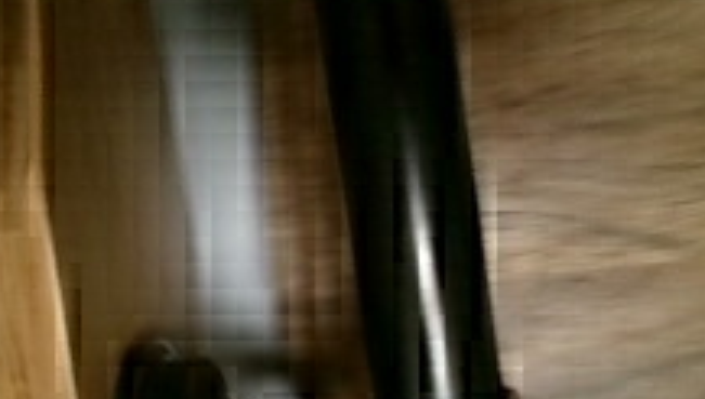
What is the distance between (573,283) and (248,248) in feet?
0.252

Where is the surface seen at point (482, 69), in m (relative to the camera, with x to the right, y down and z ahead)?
(0.029, -0.029, 0.226)

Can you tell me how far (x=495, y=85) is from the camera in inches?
8.89

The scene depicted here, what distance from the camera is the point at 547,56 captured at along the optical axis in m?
0.225

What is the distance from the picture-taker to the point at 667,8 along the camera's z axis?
223 mm

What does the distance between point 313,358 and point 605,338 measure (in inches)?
2.61

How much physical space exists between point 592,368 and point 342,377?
2.23 inches

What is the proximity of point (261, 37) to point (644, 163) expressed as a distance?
0.091 meters

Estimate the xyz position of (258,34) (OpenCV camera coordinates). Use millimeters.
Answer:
(-22, -38, 232)

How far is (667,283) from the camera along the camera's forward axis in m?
0.225

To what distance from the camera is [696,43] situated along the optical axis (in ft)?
0.733

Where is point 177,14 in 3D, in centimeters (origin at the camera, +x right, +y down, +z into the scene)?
(-4.1, -4.4, 23.7)

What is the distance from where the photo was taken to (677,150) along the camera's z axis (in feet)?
0.736

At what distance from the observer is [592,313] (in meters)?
0.226

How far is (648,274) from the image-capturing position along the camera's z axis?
22.5 cm

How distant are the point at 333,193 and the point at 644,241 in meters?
0.071

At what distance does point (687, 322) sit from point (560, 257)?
32 millimetres

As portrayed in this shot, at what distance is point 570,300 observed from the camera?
226 millimetres
